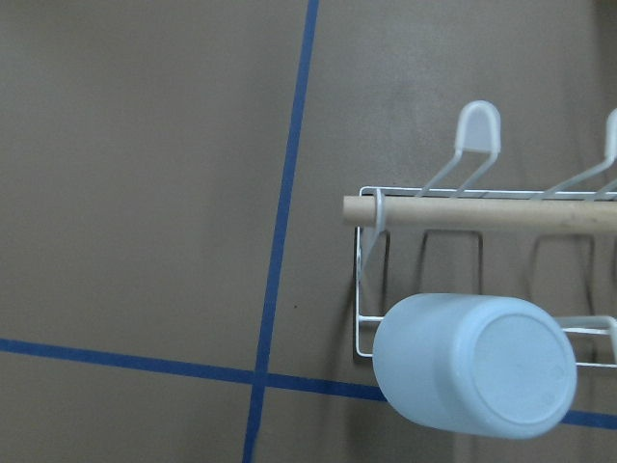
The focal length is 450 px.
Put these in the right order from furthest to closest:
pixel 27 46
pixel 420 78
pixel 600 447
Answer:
pixel 27 46 → pixel 420 78 → pixel 600 447

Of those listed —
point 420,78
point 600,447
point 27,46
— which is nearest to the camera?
point 600,447

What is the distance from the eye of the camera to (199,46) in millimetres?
418

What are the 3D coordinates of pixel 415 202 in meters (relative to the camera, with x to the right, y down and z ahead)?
(0.045, -0.012, 0.187)

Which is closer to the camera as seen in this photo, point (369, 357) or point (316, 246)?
point (369, 357)

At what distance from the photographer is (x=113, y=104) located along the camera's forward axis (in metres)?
0.409

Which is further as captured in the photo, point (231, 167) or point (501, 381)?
point (231, 167)

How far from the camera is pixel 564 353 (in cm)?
18.8

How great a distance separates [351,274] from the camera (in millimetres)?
355

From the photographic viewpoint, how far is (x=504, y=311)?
0.615 ft

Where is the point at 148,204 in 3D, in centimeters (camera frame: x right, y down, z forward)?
(-13.8, -2.2, 38.3)

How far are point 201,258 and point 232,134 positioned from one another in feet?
0.369

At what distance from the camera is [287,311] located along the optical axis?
0.352m

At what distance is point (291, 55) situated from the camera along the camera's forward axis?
0.408m

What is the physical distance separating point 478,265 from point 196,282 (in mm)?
226

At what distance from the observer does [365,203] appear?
0.187 meters

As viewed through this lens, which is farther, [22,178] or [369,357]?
[22,178]

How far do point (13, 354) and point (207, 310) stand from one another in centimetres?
16.3

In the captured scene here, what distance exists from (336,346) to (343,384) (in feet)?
0.091

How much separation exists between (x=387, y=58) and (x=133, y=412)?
1.192 feet

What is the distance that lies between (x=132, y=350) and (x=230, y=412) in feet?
0.305

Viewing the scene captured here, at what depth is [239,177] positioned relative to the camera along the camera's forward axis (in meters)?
0.383

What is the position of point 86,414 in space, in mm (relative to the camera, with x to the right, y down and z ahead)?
(-173, 143, 345)
